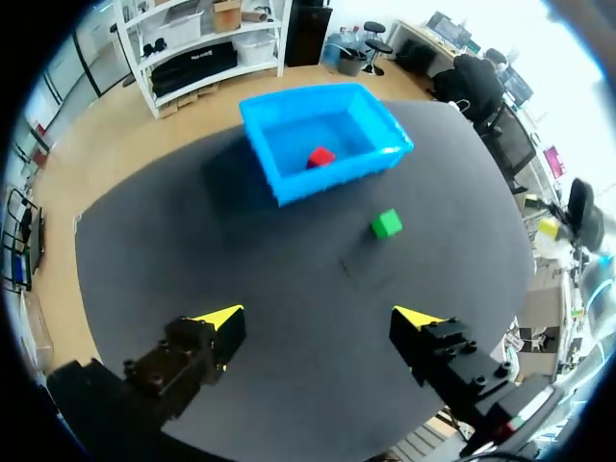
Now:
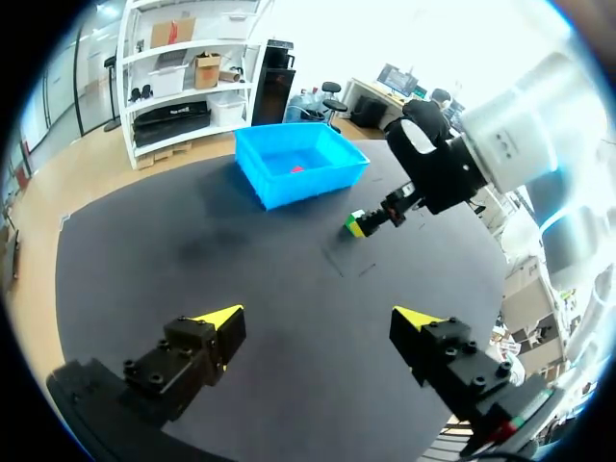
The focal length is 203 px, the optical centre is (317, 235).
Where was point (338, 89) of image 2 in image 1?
[382, 29]
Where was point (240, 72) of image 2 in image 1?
[267, 12]
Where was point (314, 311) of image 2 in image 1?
[318, 322]
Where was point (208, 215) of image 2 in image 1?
[217, 210]
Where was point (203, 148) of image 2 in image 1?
[232, 88]
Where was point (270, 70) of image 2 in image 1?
[303, 8]
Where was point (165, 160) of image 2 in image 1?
[189, 105]
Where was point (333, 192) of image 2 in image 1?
[363, 178]
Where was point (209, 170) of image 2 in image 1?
[218, 149]
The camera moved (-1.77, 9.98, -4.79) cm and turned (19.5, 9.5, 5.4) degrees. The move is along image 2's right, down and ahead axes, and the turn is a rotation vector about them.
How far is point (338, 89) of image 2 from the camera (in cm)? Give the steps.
In image 1: (382, 29)
Lens distortion: too large to triangulate
Depth by eye ≈ 194.9 cm
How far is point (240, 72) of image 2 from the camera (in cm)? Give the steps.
In image 1: (267, 12)
Lens distortion: too large to triangulate
Depth by eye ≈ 127.0 cm
